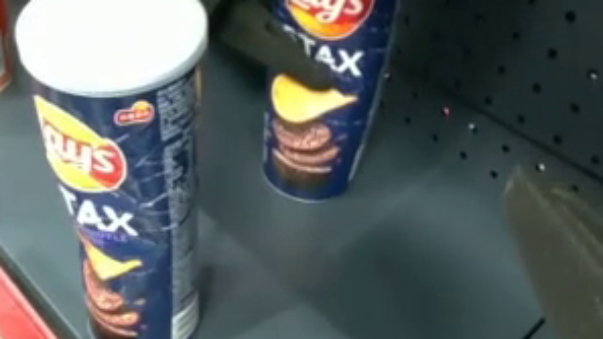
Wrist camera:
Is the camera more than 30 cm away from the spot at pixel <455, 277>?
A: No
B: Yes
B
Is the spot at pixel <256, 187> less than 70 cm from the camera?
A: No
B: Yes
B
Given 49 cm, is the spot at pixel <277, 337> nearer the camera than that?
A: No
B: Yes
B
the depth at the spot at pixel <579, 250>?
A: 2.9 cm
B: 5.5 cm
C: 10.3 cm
C
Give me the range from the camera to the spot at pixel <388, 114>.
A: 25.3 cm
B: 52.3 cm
B
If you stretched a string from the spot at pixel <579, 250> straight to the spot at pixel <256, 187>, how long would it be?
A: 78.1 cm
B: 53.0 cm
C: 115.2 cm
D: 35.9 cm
D
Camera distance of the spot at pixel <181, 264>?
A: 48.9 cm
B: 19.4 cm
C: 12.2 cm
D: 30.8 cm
D
